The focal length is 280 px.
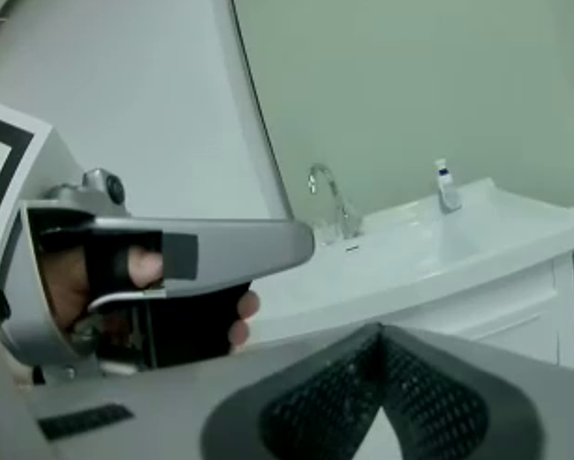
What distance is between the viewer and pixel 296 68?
39.27 inches

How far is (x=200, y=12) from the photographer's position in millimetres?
914

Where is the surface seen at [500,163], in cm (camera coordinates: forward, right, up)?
(82.1, 78.1, 23.9)

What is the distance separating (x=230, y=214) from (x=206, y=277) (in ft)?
3.113

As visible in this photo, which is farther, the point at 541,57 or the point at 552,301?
the point at 541,57

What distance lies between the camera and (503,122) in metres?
0.777

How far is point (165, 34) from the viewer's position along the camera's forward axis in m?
0.978

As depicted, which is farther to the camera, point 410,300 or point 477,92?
point 477,92

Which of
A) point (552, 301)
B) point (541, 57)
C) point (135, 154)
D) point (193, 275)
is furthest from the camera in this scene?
point (135, 154)

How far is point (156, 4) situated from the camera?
0.964 m

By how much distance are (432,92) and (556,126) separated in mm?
541

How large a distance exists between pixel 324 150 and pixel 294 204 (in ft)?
0.802

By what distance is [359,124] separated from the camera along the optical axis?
3.178 ft

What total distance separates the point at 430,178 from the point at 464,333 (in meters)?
0.656

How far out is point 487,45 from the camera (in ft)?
2.377

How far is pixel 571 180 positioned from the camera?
2.384 feet

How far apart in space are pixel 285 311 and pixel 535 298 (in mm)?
480

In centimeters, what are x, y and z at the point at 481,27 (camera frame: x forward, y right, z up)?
(71.2, 67.8, 77.4)

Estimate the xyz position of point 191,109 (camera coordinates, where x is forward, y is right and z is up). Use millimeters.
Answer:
(1009, -365, 421)

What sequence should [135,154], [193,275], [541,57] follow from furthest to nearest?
[135,154]
[541,57]
[193,275]

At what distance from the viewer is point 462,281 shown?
0.400 m

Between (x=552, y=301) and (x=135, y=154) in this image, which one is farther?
(x=135, y=154)

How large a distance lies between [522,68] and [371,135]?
0.674m
